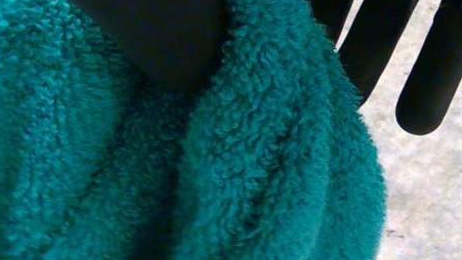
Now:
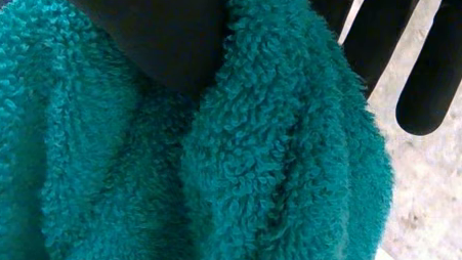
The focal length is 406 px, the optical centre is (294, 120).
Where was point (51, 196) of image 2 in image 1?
moved
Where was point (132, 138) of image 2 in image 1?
moved
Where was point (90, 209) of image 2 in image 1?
moved
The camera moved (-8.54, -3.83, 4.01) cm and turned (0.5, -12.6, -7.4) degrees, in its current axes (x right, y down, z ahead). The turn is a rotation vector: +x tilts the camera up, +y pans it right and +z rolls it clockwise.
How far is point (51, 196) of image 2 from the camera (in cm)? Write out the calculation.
Same point in image 1: it moved, so can't triangulate
Depth by eye ≈ 8.7 cm
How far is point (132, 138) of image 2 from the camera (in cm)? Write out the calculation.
Same point in image 1: it moved, so can't triangulate
Depth by eye ≈ 9.2 cm
